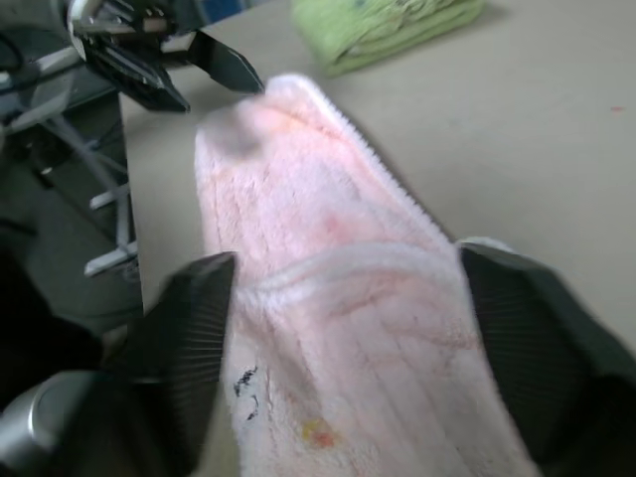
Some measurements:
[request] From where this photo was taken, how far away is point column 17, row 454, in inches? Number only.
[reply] 11.4
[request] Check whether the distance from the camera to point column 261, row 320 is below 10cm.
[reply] No
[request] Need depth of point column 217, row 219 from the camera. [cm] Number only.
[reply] 25.6
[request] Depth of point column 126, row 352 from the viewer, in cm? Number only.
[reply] 6.3
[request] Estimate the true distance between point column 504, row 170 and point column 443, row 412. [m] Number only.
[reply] 0.149
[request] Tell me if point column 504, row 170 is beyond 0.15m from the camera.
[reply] Yes
